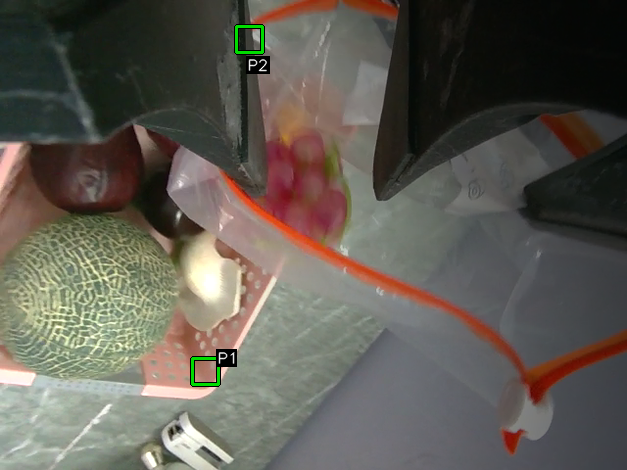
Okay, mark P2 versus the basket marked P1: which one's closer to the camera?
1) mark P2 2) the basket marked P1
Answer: 1
